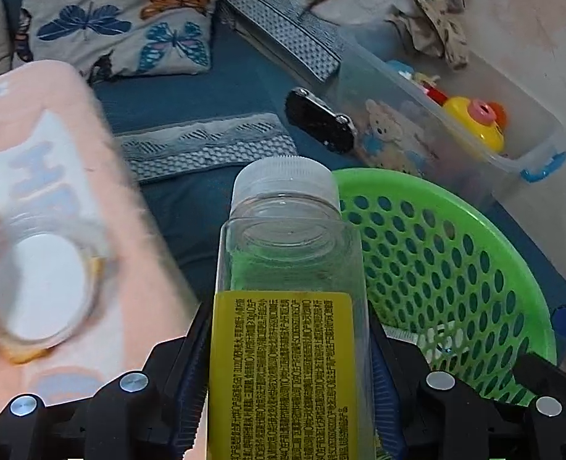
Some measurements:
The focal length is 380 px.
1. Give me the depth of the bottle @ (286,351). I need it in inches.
about 3.5 in
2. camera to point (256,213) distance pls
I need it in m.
about 0.117 m
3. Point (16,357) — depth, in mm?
about 181 mm
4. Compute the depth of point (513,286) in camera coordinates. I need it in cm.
about 29.3 cm
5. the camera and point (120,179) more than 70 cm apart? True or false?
false
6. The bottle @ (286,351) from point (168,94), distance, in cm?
about 90.8 cm
